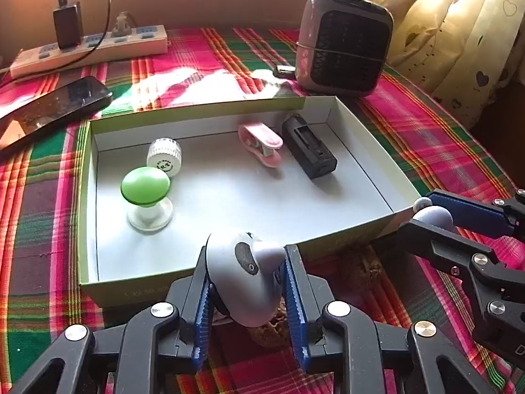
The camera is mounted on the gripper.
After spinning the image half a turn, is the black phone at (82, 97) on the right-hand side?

Yes.

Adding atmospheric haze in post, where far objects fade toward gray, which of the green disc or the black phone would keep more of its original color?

The green disc.

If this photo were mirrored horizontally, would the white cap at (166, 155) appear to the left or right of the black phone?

Left.

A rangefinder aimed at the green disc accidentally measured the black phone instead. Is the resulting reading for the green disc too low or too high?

Too high.

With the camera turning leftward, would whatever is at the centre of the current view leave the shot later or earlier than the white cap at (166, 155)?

Earlier.

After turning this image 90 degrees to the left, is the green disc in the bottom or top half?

Bottom.

